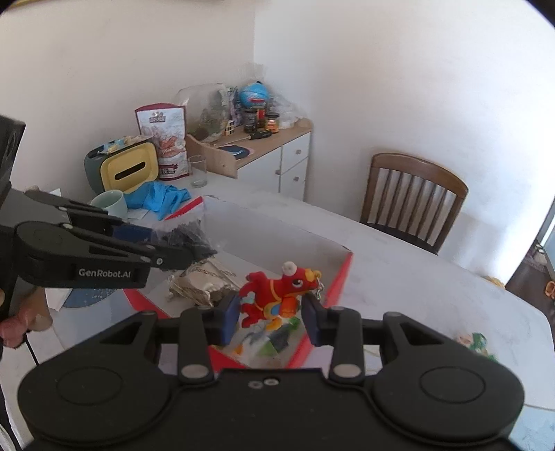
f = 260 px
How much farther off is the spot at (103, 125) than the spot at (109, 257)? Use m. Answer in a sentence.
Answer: Subtracting the depth of the spot at (109, 257) from that of the spot at (103, 125) gives 0.506 m.
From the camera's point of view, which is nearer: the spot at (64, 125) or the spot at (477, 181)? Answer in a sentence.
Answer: Depth-wise, of the spot at (64, 125) and the spot at (477, 181), the nearer is the spot at (64, 125).
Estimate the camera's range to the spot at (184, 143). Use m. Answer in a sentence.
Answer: Looking through the camera, the spot at (184, 143) is about 0.672 m away.
